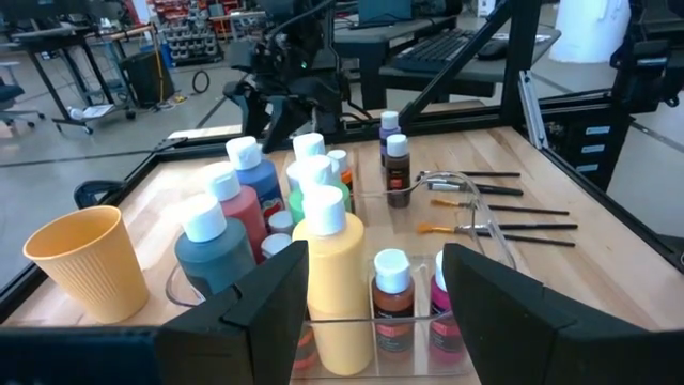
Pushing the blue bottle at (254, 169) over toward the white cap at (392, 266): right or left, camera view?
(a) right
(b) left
(a) right
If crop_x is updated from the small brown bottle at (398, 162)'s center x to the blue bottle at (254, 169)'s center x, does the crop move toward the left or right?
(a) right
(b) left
(b) left
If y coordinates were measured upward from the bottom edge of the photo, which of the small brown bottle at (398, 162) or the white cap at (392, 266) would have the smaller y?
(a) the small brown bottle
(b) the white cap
(b) the white cap
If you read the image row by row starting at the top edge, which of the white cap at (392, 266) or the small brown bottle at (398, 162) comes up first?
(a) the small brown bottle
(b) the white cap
(a) the small brown bottle
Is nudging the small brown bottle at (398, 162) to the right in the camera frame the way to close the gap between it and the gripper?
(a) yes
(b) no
(b) no
